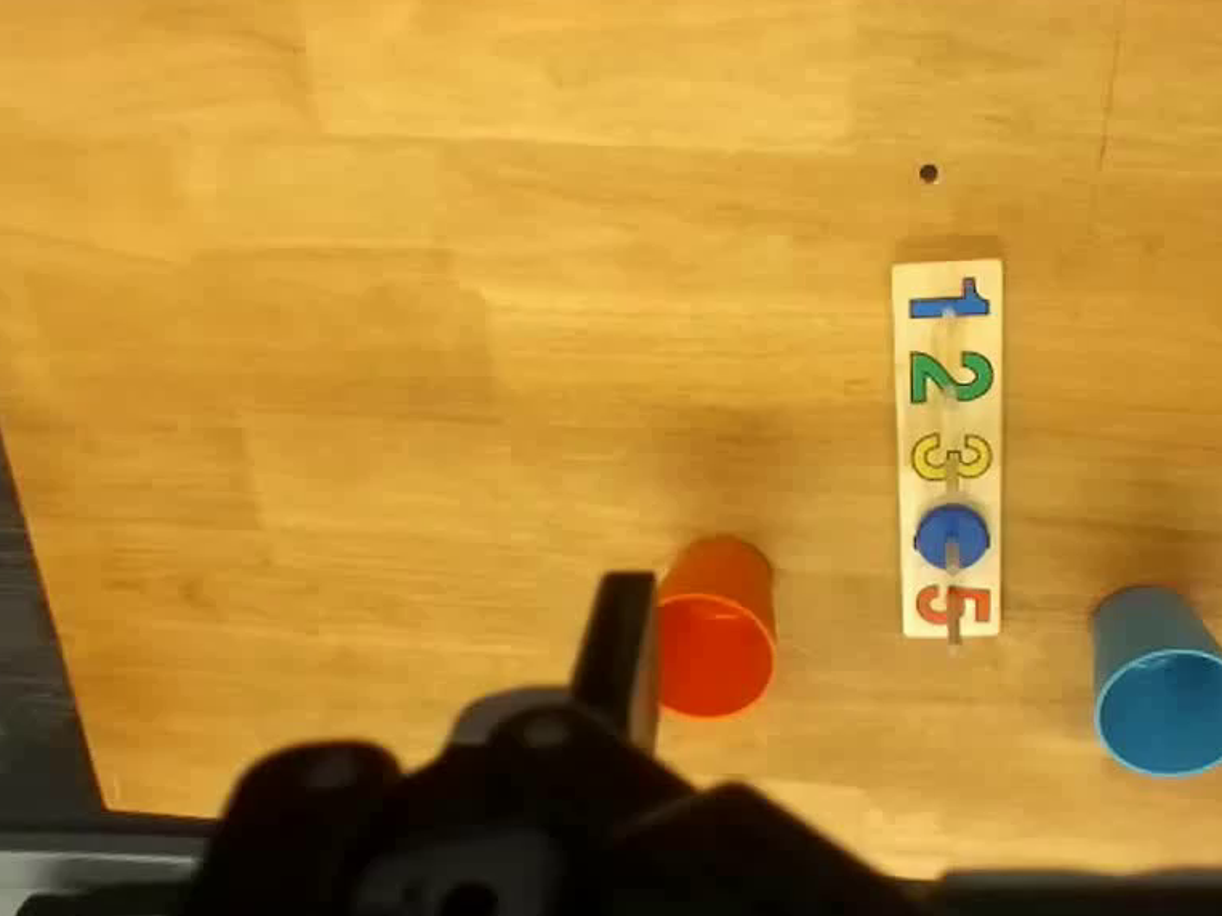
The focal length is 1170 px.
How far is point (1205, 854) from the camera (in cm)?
72.4
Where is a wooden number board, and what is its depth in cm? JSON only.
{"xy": [952, 449], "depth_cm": 62.0}
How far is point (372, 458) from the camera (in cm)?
66.7
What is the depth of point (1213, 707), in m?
0.617
